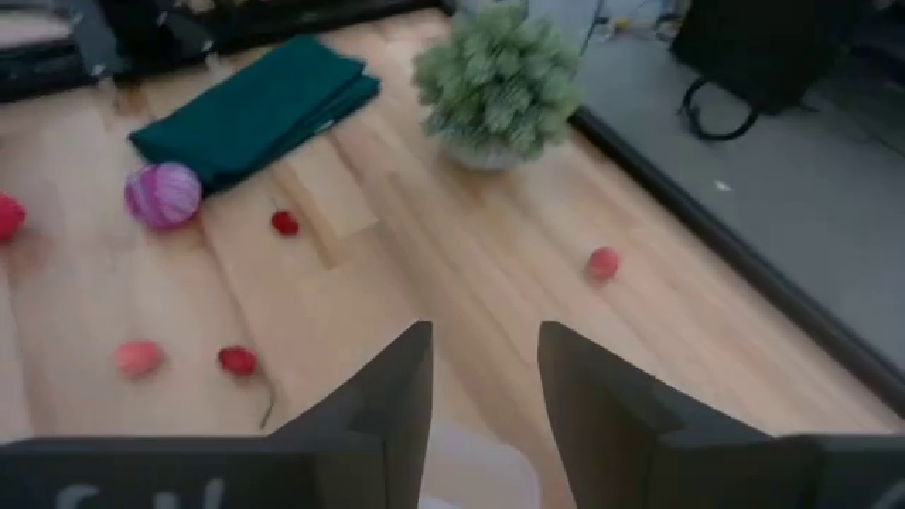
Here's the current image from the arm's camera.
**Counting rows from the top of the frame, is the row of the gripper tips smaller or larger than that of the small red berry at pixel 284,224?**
larger

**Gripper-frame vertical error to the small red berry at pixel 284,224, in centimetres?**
down by 5.5

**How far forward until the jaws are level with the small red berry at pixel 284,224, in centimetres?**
28.2

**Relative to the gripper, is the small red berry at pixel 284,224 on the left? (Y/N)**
Y

